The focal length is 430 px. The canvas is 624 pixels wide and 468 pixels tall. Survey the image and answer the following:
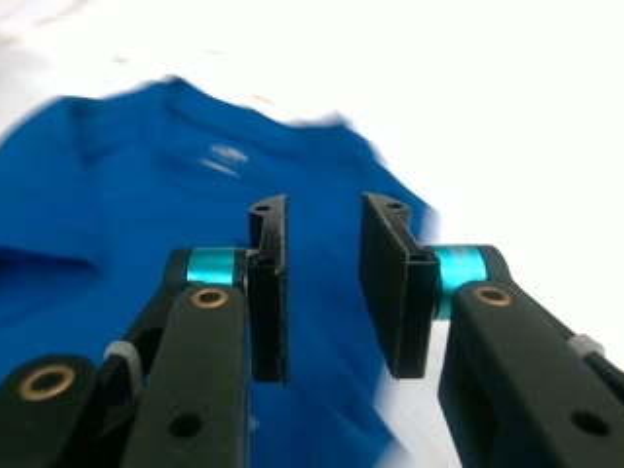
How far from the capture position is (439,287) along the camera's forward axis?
84 millimetres

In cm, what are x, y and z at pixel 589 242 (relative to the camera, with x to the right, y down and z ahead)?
(12.5, 0.4, 20.0)

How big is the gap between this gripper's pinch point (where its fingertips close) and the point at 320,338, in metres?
0.07

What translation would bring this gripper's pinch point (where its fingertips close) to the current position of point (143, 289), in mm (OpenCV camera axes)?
(-81, 20, 84)

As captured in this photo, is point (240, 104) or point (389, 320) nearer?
point (389, 320)

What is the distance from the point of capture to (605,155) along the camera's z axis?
0.23 meters

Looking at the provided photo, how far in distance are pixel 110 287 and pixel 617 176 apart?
0.840ft

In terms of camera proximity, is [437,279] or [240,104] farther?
[240,104]

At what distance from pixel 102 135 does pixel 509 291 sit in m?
0.26

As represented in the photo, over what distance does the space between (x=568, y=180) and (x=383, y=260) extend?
17.2cm

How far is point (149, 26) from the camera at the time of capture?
0.35m

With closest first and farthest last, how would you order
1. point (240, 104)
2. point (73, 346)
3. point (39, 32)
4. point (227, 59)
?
point (73, 346)
point (240, 104)
point (227, 59)
point (39, 32)

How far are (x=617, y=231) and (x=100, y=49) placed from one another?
1.204ft

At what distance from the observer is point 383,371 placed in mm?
169

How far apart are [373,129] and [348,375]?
0.479 feet

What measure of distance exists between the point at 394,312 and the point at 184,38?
320 mm

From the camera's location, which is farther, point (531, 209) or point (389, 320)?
point (531, 209)

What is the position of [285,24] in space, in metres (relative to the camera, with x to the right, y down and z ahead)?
(-0.021, -0.164, 0.329)

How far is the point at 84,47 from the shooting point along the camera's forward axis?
1.094 ft

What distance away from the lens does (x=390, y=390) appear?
0.543 ft

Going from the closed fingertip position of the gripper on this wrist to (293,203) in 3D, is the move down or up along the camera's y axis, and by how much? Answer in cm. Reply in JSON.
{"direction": "up", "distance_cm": 2.2}

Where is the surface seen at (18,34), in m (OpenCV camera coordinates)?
(-0.262, -0.179, 0.358)

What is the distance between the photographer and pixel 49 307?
0.635 feet

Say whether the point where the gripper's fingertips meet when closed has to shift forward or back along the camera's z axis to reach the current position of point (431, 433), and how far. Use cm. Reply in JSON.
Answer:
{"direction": "forward", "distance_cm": 4.3}

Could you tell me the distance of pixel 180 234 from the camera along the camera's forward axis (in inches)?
8.39

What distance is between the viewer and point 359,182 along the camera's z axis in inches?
8.57

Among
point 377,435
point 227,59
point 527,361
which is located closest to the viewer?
point 527,361
